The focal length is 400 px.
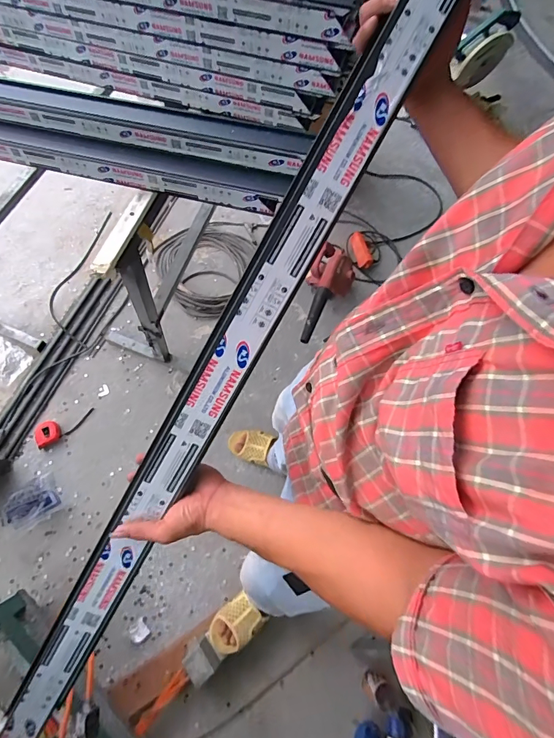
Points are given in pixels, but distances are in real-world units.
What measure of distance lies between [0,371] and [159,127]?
111.3cm

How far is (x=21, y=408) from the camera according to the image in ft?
4.255

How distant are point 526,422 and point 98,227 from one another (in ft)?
5.470

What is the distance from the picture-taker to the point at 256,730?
121.3cm

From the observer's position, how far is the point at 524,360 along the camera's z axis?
8.56 inches

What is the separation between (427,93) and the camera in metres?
0.437

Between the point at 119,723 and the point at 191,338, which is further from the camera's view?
the point at 191,338

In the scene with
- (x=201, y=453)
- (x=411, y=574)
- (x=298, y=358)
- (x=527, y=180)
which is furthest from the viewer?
(x=298, y=358)

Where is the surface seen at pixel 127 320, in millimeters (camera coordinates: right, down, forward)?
(-576, -194, 1442)

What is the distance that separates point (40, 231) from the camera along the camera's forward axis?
1.468m

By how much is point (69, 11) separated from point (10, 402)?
1157 mm

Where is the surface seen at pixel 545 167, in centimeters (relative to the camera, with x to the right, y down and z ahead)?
(16.4, -12.9, 25.3)

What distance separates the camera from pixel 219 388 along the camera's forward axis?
18.67 inches

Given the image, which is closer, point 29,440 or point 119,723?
point 119,723

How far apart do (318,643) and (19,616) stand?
812 millimetres

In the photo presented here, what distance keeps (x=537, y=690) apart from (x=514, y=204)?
0.835 feet

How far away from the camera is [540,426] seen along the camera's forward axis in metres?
0.204

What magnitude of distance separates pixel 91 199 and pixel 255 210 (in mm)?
1183

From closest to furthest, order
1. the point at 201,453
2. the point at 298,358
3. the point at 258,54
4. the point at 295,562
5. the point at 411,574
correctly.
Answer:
the point at 411,574, the point at 295,562, the point at 201,453, the point at 258,54, the point at 298,358

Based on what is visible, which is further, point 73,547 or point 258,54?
point 73,547

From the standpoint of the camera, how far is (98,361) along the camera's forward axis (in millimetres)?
1370

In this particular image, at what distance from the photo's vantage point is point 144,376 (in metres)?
1.378

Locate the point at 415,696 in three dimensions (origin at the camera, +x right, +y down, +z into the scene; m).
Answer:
(0.083, 0.202, 0.303)
